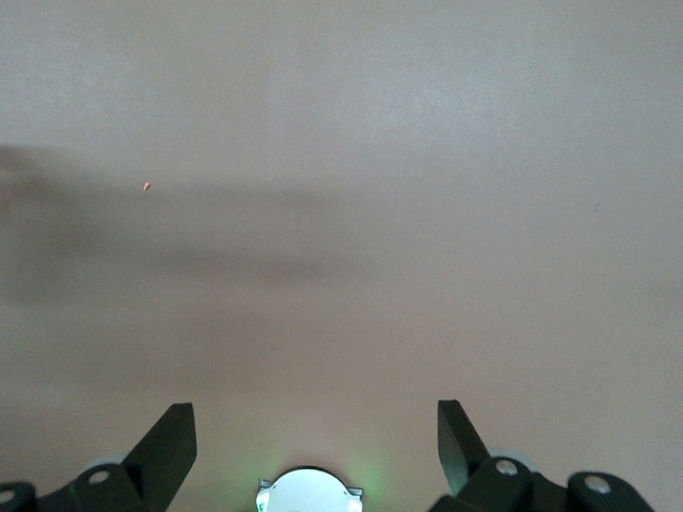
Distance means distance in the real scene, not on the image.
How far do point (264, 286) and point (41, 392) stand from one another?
452mm

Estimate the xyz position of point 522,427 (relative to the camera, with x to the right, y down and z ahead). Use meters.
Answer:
(0.299, 0.285, 0.689)

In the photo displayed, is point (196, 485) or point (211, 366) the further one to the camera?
point (196, 485)

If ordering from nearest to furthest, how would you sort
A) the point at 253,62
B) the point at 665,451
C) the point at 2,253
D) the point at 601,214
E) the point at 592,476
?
the point at 592,476 < the point at 253,62 < the point at 601,214 < the point at 2,253 < the point at 665,451

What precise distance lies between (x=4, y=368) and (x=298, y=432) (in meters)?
0.513

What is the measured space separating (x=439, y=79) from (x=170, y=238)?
445 mm

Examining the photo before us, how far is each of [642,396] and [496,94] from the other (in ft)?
1.762

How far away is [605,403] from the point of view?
66.9 cm

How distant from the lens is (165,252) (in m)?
0.626

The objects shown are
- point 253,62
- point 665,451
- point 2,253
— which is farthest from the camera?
point 665,451

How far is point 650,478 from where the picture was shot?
0.708 metres

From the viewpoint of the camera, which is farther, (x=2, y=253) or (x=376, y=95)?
(x=2, y=253)

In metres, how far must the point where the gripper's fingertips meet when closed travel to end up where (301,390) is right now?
0.551

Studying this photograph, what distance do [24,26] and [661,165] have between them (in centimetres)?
87.5

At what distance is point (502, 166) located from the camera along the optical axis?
0.569 meters

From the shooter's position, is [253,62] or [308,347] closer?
[253,62]

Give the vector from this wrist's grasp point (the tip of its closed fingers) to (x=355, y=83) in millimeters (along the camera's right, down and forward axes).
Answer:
(26, -291, 382)

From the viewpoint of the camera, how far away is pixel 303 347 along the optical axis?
0.663 meters

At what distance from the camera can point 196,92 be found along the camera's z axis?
55.7cm

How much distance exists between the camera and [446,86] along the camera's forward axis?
0.542 metres

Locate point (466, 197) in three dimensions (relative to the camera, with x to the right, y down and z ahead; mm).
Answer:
(173, -85, 583)

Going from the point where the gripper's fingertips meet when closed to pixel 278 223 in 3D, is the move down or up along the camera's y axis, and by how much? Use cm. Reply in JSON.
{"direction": "up", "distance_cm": 11.0}

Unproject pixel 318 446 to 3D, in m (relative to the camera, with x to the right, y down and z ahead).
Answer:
(-0.045, 0.330, 0.719)

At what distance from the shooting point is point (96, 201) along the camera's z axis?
607 millimetres

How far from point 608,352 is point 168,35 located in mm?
790

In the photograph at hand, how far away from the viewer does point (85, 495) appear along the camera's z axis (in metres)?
0.097

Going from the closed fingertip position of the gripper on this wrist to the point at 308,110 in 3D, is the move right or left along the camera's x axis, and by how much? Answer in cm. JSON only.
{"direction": "left", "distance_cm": 3.7}
